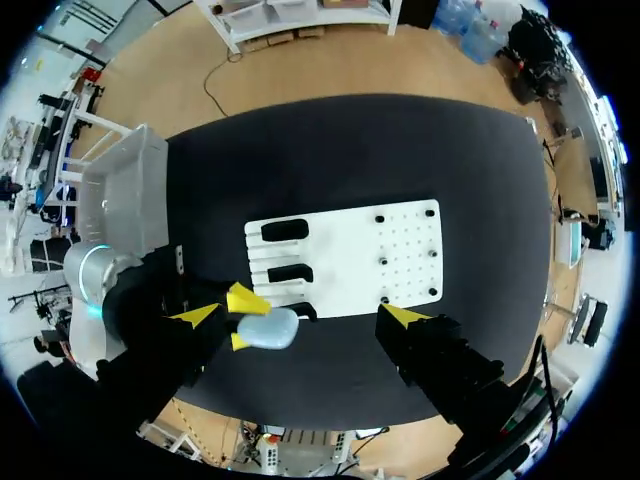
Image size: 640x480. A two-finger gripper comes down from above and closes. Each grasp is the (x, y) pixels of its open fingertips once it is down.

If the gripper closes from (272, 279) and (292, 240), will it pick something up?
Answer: No

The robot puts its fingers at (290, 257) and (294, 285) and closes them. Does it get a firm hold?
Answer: Yes

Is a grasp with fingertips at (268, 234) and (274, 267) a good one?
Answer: No

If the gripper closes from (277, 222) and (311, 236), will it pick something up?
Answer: No

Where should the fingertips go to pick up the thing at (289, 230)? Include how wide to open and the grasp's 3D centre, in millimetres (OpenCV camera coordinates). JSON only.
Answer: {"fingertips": [[285, 213], [289, 247]], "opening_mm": 48, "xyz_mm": [-28, -4, 297]}

